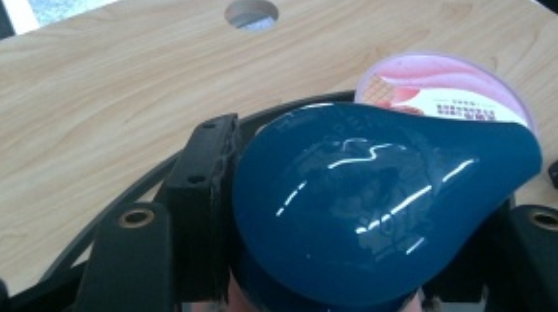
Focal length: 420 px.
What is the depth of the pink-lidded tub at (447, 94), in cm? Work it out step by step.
Physical size: about 8.5 cm
Opposite edges: (365, 75), (517, 97)
Size in the image = sqrt((517 - 365)^2 + (97 - 75)^2) = 154 px
Depth = focal length * physical size / size in the image = 420 * 8.5 / 154 = 23.2 cm
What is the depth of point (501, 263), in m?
0.07
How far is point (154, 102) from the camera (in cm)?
31.5
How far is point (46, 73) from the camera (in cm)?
33.0
